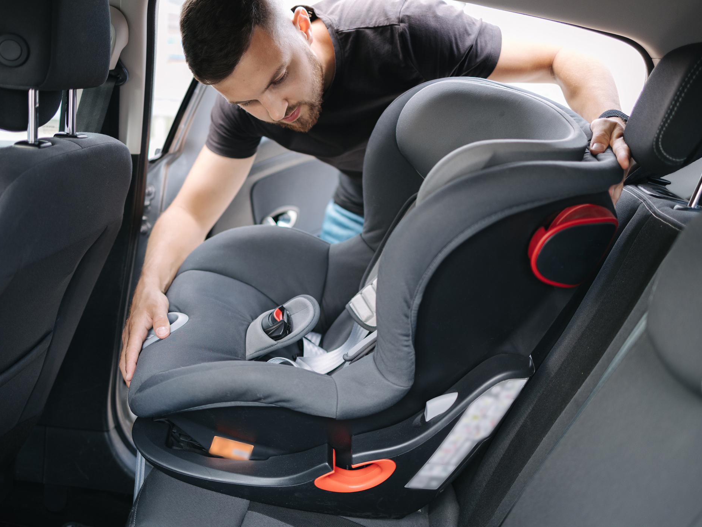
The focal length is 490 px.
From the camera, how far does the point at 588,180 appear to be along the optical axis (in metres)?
0.71

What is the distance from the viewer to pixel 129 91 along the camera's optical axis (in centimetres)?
129

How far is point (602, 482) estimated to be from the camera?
28.1 inches

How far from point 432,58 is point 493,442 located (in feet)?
3.27

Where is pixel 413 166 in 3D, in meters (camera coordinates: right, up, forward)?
(0.13, 0.20, 1.04)

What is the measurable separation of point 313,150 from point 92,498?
49.6 inches

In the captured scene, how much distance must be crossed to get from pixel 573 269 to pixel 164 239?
3.55ft

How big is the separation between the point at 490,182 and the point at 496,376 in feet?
1.08

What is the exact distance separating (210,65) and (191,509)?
3.08 feet

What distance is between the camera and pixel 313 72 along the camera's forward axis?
1.32 meters

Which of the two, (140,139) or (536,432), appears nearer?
(536,432)

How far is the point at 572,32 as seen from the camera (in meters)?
1.14

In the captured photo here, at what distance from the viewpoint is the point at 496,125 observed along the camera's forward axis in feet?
2.91

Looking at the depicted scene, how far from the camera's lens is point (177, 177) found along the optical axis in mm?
1804

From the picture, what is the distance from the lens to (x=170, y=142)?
1.82 m

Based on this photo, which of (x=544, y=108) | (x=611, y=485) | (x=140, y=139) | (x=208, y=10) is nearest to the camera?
(x=611, y=485)

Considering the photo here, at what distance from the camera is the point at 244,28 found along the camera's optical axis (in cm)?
111

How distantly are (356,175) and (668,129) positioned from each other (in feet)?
3.53

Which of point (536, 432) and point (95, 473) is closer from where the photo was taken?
point (536, 432)

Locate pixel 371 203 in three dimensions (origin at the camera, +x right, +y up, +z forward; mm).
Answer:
(49, 142, 1175)

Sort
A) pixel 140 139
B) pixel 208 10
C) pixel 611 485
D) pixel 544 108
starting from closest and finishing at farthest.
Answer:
pixel 611 485 → pixel 544 108 → pixel 208 10 → pixel 140 139

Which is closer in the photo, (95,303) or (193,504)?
(193,504)

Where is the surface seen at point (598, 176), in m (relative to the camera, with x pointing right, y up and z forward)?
(0.36, 0.13, 0.72)
